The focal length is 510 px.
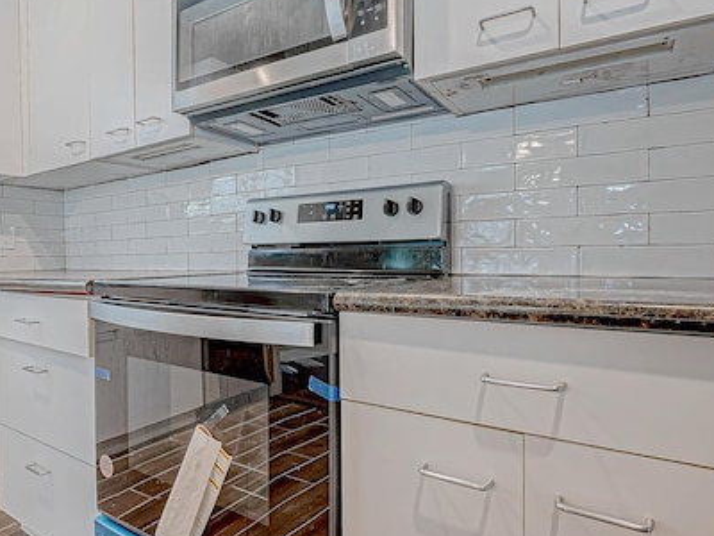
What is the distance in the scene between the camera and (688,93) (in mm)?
1162

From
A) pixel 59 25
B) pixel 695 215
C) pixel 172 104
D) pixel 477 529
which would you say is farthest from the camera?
pixel 59 25

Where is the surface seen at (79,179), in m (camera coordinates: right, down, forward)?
(-1.32, -0.42, 2.37)

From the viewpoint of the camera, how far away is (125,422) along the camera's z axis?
1.38m

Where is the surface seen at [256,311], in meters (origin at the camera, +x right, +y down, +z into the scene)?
(-0.21, 0.09, 1.05)

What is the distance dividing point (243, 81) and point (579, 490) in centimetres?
121

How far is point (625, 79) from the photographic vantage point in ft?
3.86

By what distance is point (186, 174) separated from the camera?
6.82 feet

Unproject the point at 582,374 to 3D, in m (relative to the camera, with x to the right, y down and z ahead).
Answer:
(0.32, 0.15, 0.76)

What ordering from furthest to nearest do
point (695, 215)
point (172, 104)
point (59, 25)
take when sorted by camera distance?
1. point (59, 25)
2. point (172, 104)
3. point (695, 215)

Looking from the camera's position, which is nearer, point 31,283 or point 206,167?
point 31,283

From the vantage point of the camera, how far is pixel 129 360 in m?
1.35

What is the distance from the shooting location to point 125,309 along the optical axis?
4.27 ft

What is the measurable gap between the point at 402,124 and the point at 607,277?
2.34ft

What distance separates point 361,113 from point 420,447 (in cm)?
96

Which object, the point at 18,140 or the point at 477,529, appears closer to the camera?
the point at 477,529

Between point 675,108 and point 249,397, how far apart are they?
3.78 ft

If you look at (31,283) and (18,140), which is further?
(18,140)

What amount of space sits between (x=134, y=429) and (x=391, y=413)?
2.57 feet

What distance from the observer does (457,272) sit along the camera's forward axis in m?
1.45

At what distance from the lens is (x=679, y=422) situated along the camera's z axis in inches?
27.8

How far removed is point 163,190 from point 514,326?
1.79m

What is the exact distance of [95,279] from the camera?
57.3 inches
